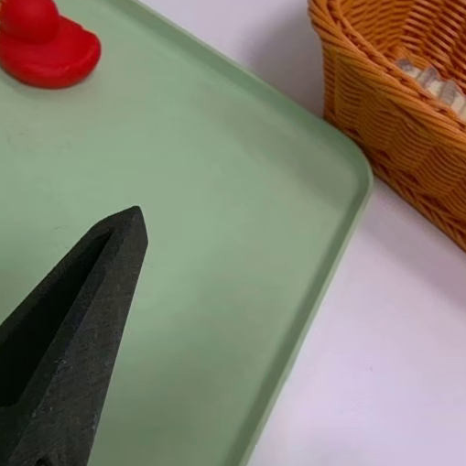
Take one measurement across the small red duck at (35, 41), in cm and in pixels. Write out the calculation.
Actual size ~ 3.8 cm
Endpoints: (9, 73), (59, 14)
Size in pixels = sqrt((59 - 9)**2 + (73 - 14)**2) = 77 px
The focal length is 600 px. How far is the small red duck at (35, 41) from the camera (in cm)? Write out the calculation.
Depth = focal length * actual size / size in pixels = 600 * 3.8 / 77 = 29.6 cm
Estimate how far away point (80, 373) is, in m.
0.085
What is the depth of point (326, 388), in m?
0.290
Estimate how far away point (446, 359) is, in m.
0.329
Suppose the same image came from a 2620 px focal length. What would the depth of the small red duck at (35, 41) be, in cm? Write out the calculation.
Depth = focal length * actual size / size in pixels = 2620 * 3.8 / 77 = 129.3 cm
